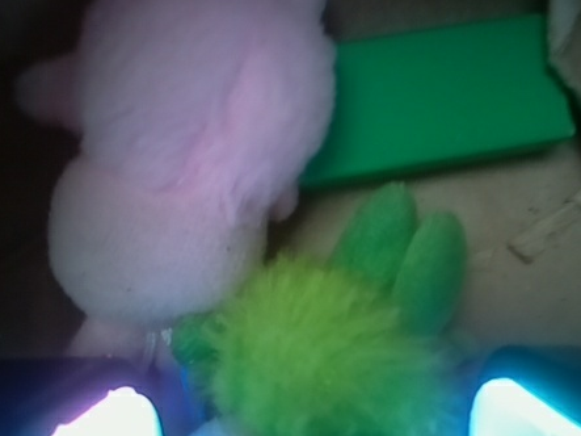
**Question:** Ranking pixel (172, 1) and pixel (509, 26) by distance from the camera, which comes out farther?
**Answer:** Pixel (509, 26).

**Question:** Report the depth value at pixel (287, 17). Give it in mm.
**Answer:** 73 millimeters.

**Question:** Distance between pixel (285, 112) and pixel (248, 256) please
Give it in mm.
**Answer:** 25 millimeters.

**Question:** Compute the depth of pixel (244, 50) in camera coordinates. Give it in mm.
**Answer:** 68 millimeters.

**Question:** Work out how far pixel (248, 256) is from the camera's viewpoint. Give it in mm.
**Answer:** 74 millimeters.

